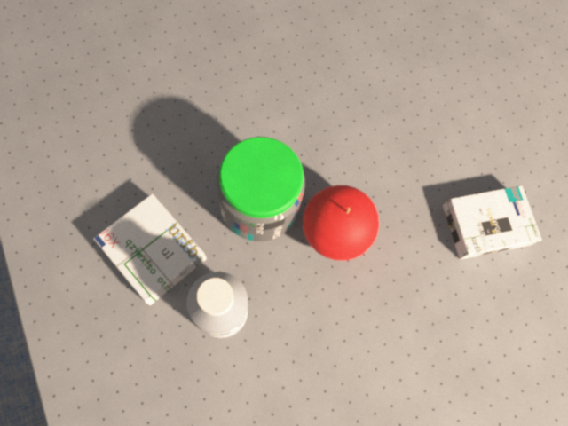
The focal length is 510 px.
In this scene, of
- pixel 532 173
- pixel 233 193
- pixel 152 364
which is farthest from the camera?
pixel 532 173

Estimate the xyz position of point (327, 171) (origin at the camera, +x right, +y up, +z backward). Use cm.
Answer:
(5.1, 4.8, -59.5)

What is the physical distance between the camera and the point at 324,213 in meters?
0.51

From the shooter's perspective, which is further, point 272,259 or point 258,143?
point 272,259

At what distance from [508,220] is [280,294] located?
262 millimetres

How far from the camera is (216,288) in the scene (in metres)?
0.43

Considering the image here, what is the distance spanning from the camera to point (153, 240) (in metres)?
0.53

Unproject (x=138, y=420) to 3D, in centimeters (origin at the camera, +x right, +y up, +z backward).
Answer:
(-14.2, -20.2, -50.2)

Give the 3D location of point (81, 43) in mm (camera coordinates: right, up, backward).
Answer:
(-246, 205, -623)

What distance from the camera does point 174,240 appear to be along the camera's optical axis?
1.735 ft

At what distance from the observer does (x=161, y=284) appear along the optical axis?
0.52 metres

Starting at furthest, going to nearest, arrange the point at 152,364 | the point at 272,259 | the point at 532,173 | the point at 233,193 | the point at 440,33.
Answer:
the point at 440,33 > the point at 532,173 > the point at 272,259 > the point at 152,364 > the point at 233,193

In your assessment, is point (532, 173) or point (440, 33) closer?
point (532, 173)

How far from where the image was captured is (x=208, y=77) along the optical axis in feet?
2.04

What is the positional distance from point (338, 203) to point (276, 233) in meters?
0.08

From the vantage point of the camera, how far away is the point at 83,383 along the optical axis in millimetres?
508

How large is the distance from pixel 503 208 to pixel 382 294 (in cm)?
16.5

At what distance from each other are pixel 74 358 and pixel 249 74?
0.37m

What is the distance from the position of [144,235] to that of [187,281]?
6.7 centimetres

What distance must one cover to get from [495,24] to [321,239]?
400 mm

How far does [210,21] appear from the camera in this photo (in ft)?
2.12

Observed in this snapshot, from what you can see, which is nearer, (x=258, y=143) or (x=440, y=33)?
(x=258, y=143)

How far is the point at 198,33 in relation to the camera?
2.097 ft
